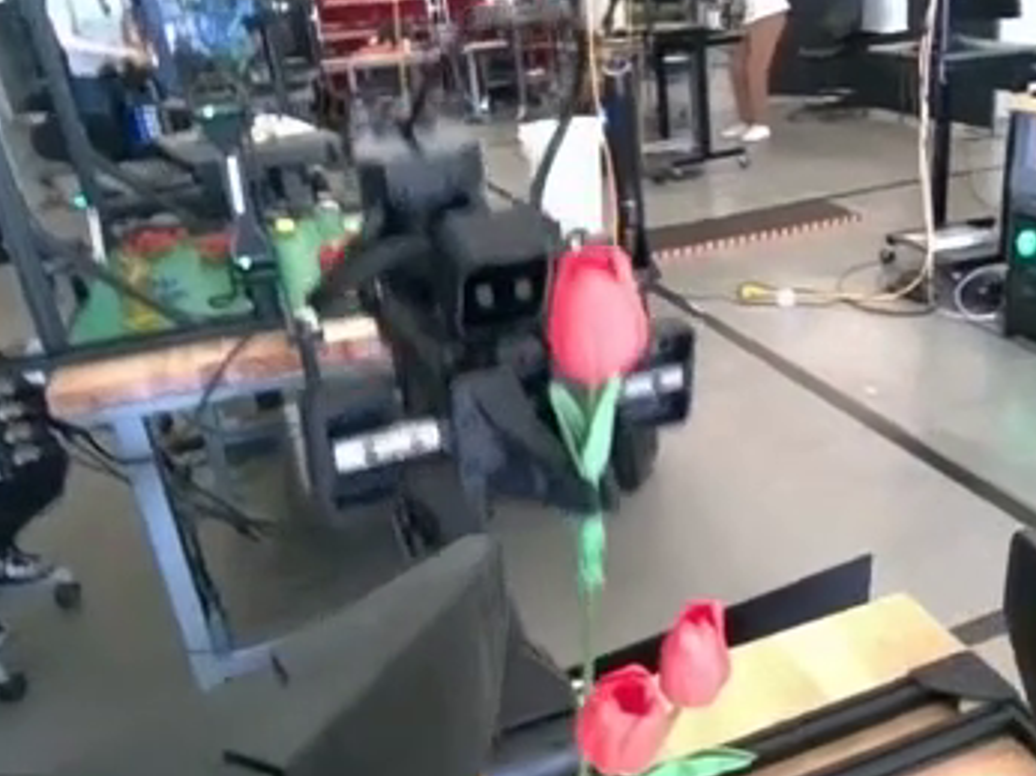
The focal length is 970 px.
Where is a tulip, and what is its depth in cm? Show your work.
Position in the image: (699, 636)
Endpoints: (694, 603), (694, 705)
Span in pixels = 705 − 603 = 102 px
Physical span ≈ 4.0 cm
Depth = focal length × physical span / span in pixels = 970 × 4.0 / 102 = 38.0 cm
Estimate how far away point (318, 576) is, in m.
2.245
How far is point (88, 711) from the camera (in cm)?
201.9
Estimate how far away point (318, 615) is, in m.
2.098
